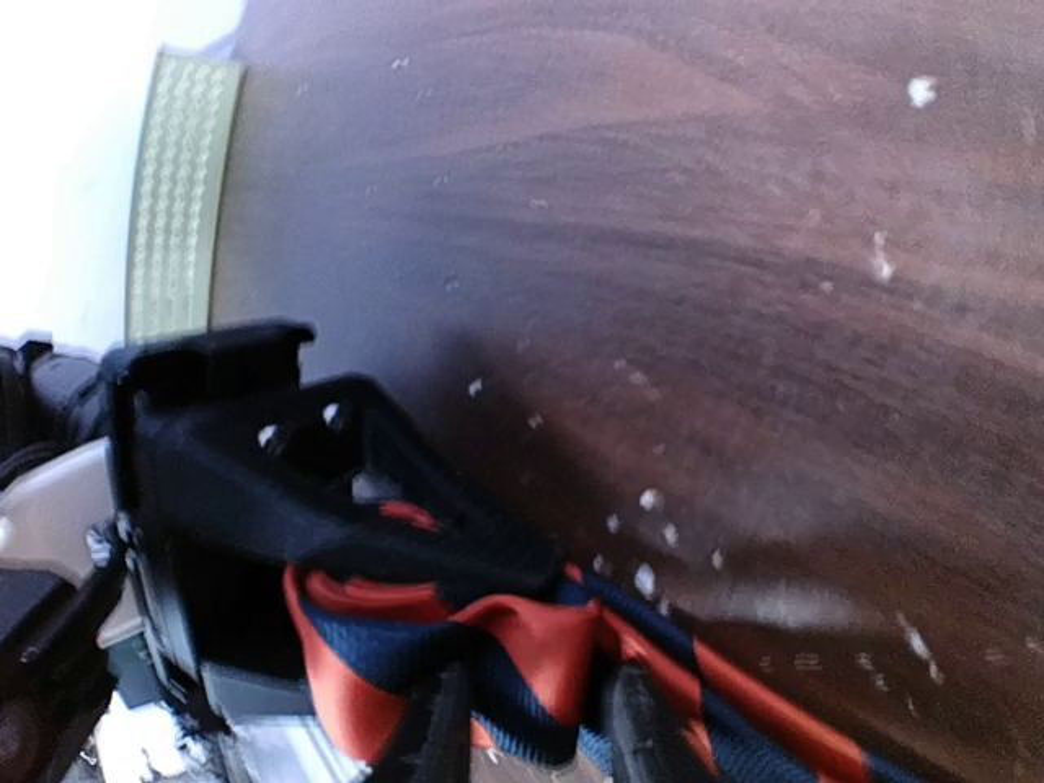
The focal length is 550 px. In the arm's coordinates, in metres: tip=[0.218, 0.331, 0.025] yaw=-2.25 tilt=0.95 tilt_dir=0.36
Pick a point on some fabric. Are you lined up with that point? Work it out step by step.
Fabric: at (542, 659)
Spot straight below the gripper: (601, 657)
Gap right in the image ≈ 0.005 m (measured in the arm's xy plane; from this camera angle, the point appears left of the landing spot)
Gap up in the image ≈ 0.009 m
Image right, in the arm's axes = (cos(yaw), sin(yaw)) = (cos(-2.25), sin(-2.25)) = (-0.628, -0.778)
Image up, in the arm's axes = (-sin(yaw), cos(yaw)) = (0.778, -0.628)
Move = gap right × image right + gap up × image up = 0.005 × (-0.628, -0.778) + 0.009 × (0.778, -0.628) = (0.004, -0.010) m
Goal = tip + move = (0.218, 0.331) + (0.004, -0.010) = (0.222, 0.321) m
Distance to move = √(0.004² + (-0.010)²) = 0.011 m
Lined up (within 0.02 m)? 0.011 < 0.02, so yes
